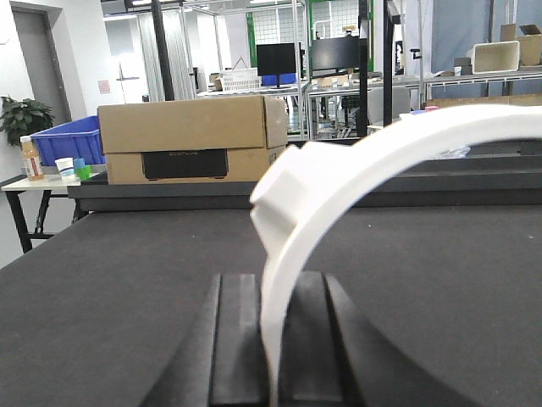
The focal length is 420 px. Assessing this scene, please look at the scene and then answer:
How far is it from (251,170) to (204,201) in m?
0.149

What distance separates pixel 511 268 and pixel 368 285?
0.774 feet

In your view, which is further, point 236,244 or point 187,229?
point 187,229

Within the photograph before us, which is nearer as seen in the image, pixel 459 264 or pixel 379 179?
pixel 379 179

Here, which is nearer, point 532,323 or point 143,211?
point 532,323

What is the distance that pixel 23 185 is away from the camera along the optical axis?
66.75 inches

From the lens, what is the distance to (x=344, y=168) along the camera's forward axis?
0.084 m

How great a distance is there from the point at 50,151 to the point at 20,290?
112.5 cm

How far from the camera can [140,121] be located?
42.60 inches

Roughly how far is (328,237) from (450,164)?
45.0 centimetres

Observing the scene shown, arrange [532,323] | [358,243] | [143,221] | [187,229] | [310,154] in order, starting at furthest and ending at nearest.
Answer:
[143,221] → [187,229] → [358,243] → [532,323] → [310,154]

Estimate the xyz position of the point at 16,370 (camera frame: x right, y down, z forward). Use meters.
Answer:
(-0.340, 0.243, 0.567)

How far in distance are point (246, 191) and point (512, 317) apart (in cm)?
63.6

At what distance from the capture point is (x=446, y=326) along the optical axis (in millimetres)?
569

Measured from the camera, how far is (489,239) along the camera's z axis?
79.1cm

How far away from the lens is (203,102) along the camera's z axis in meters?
1.015

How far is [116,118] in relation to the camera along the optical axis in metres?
1.095

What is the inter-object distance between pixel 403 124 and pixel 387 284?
636 millimetres

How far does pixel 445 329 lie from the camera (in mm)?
563

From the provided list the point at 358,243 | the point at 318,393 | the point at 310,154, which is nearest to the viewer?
the point at 318,393

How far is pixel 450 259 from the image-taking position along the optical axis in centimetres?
73.3

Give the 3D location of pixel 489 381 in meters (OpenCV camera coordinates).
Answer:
(0.246, 0.215, 0.474)

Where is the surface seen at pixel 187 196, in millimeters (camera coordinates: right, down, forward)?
(-214, 17, 1090)
